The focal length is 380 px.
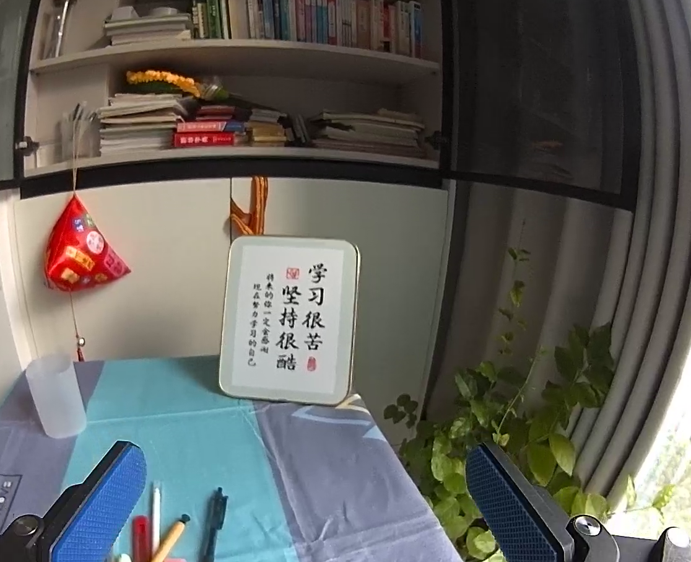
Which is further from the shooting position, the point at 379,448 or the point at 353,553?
the point at 379,448

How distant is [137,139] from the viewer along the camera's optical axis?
2.384 feet

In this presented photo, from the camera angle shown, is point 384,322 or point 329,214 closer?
point 329,214

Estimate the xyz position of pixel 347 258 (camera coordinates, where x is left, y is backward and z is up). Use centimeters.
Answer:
(-0.2, -55.7, 3.3)

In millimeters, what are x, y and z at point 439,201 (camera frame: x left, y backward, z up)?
(-236, -923, 201)

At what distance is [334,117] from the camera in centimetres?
90.6

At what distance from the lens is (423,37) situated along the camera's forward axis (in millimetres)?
914

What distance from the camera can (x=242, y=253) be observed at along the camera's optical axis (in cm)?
55.3

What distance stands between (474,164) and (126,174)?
2.547 feet

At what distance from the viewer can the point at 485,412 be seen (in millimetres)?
568

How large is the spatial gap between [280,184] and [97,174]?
40.8 cm

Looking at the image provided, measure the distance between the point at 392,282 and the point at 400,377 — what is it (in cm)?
28.2

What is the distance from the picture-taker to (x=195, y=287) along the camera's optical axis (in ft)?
2.616

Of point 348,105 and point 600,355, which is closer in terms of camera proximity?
point 600,355

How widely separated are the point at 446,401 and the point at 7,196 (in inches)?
50.31

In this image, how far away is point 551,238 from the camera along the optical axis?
0.688 m

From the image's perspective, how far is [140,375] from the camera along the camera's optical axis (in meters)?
0.544

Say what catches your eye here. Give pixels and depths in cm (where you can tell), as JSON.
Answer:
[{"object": "black pen", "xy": [212, 541], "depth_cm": 27.3}, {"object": "pens", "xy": [155, 546], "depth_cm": 25.0}, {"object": "potted plant", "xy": [503, 442]}]
